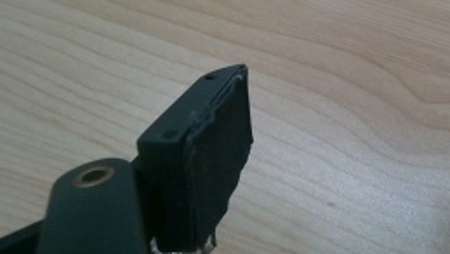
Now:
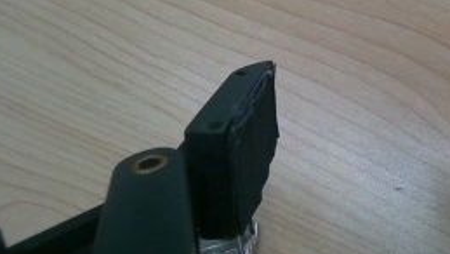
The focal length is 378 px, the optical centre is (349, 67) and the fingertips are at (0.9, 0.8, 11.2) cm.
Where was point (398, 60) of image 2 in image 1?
[332, 80]
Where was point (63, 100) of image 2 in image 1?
out of view
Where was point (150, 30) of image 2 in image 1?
[89, 65]
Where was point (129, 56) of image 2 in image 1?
[67, 92]
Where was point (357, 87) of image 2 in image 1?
[292, 109]
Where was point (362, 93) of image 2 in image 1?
[297, 114]
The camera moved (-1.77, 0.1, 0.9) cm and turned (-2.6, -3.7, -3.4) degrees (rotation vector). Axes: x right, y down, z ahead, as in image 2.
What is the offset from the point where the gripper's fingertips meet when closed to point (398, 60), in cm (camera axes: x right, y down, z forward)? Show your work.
Same point in image 1: (332, 80)
Lens distortion: small
Corrected for the turn = (332, 80) rotated by (2.6, 3.7, 3.4) degrees = (356, 63)
Shift in x = 356 - 398 = -42 px
Pixels from centre = 356 - 349 = 7 px
Depth = (focal length * move right - pixels from centre * move ahead) / shift = (378 * (-1.77) - 7 * 0.9) / (-42) = (-669.06 - 6.3) / (-42) = -675.36 / (-42) = 16.1 cm
Right of the camera = (x - centre x) * depth / focal length = (398 - 349) * 16.1 / 378 = 2.1 cm
Down from the camera = (y - centre y) * depth / focal length = (60 - 67) * 16.1 / 378 = -0.3 cm
From the fingertips = (right, down, depth) - fingertips = (2.1, -0.3, 16.1) - (0.9, 0.8, 11.2) = (1.2, -1.1, 4.9) cm
Between the fingers? no
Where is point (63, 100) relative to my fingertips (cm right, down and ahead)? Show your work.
Same point in image 1: out of view, so can't triangulate
Depth by eye: about 15.7 cm
Right of the camera = (x - centre x) * depth / focal length = (63 - 349) * 15.7 / 378 = -11.9 cm
Down from the camera = (y - centre y) * depth / focal length = (100 - 67) * 15.7 / 378 = 1.4 cm
From the fingertips = (right, down, depth) - fingertips = (-11.9, 1.4, 15.7) - (0.9, 0.8, 11.2) = (-12.8, 0.6, 4.5) cm
Between the fingers? no
